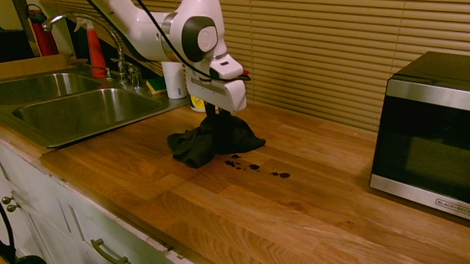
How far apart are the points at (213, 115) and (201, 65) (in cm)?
15.4
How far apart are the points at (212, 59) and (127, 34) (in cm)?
17.4
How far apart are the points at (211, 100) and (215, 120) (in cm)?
7.1
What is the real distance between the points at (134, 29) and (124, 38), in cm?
2.7
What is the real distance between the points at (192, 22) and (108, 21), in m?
0.154
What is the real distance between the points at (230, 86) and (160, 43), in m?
0.166
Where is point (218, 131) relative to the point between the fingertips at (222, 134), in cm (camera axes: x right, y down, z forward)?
-1.2, -1.0, 0.6
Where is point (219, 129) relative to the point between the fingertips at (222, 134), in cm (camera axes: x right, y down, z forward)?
-0.8, -1.5, 0.8
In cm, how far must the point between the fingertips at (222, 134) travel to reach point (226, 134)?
2.9
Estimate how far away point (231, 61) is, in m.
0.749
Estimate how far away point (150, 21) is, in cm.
63.7
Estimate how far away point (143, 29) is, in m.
0.641
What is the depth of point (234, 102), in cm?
74.3
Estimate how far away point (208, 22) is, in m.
0.644
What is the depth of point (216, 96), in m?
0.789
